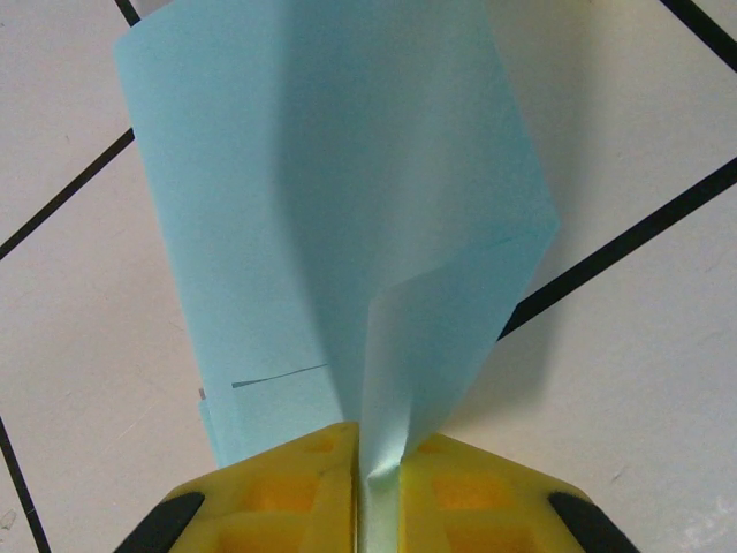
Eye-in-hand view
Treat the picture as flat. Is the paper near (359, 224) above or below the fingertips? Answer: above
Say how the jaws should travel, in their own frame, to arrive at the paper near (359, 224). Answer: left by 0.3 centimeters, up by 3.8 centimeters and forward by 2.9 centimeters
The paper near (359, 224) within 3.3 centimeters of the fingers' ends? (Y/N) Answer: N
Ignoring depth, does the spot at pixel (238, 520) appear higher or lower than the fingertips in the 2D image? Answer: lower
